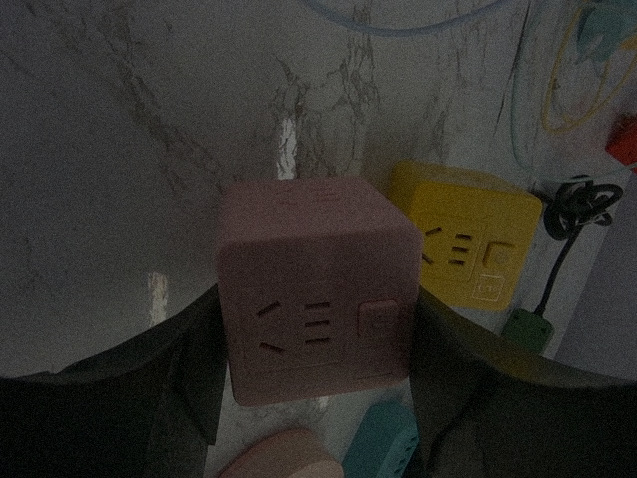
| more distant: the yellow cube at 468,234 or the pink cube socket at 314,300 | yellow cube |
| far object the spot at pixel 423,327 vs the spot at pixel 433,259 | spot at pixel 433,259 |
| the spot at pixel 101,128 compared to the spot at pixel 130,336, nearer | spot at pixel 101,128 |
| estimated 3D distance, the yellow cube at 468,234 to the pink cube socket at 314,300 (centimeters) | 9.8 |
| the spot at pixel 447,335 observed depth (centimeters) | 9.3 |
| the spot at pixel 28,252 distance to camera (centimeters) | 12.1 |
